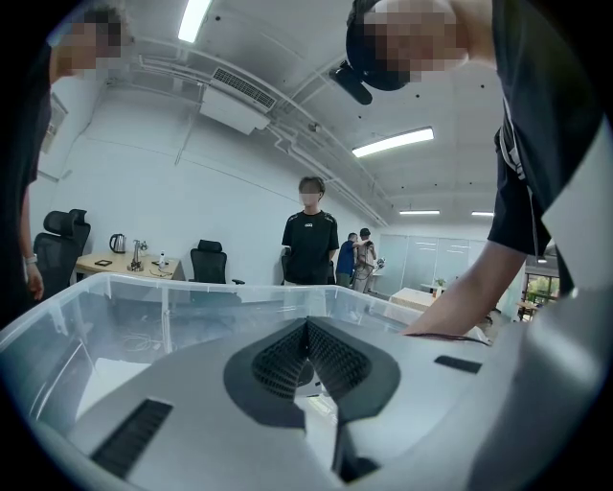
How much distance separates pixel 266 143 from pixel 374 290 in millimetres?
5852

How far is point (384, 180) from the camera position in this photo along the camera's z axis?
4192 millimetres

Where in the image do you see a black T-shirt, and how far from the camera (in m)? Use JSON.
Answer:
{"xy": [308, 245], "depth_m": 1.251}

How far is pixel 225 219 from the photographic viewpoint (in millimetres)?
2103

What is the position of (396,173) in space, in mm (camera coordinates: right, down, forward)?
(2610, -2112, 3580)

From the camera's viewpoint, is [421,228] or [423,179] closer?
[423,179]

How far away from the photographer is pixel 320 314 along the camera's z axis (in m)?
0.482

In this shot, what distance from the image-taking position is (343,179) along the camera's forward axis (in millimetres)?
3646

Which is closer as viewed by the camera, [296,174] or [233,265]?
[233,265]

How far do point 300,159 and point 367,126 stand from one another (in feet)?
4.973

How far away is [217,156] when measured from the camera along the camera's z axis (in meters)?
1.888

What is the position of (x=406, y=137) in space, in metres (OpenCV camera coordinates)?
(1.345, -1.452, 1.448)

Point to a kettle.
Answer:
(116, 243)

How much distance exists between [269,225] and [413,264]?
199.33 inches

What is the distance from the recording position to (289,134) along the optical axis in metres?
2.027

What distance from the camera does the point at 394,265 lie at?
5032 millimetres

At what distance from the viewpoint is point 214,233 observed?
2.001m

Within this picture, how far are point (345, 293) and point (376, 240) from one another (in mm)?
6014

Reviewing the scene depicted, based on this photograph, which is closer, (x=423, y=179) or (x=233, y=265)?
(x=233, y=265)

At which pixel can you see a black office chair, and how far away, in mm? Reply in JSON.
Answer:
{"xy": [206, 261], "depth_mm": 1781}
